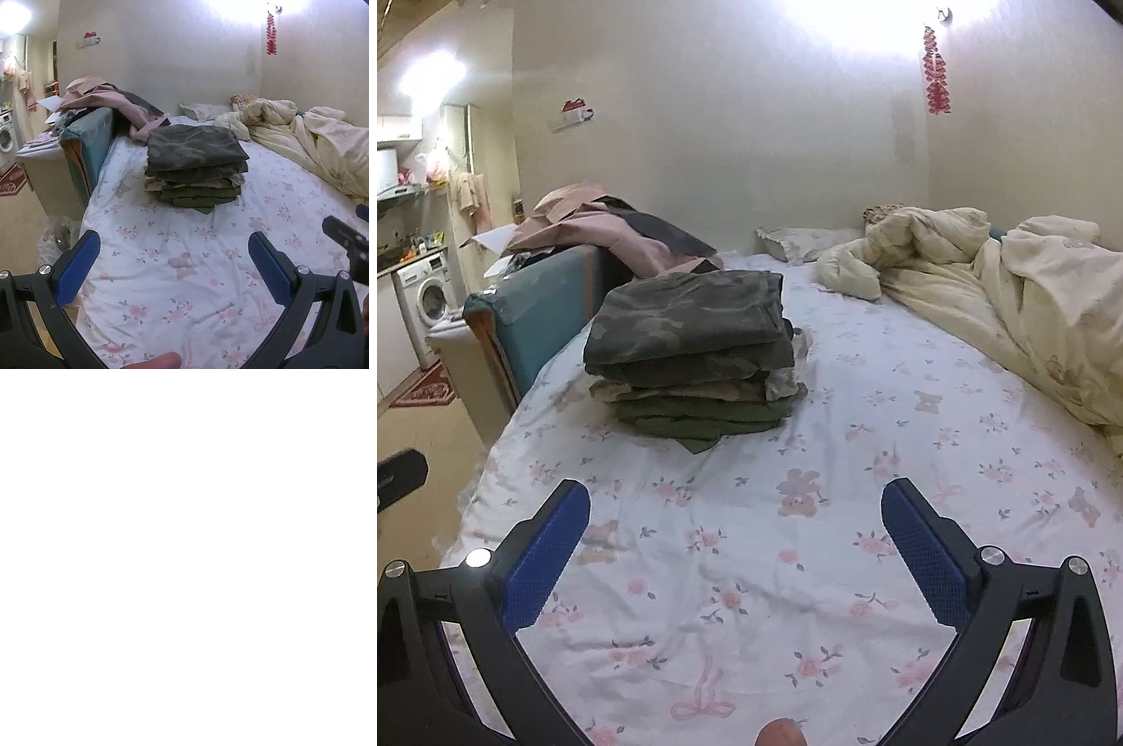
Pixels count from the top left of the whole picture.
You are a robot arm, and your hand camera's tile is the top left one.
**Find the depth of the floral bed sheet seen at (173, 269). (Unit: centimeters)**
32

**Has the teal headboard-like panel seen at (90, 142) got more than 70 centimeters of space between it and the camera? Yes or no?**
no

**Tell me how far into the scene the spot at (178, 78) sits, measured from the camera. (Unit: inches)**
56

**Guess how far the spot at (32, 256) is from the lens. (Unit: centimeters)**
69

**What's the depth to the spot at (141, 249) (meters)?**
0.35

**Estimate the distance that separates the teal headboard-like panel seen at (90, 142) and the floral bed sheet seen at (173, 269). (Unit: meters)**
0.41

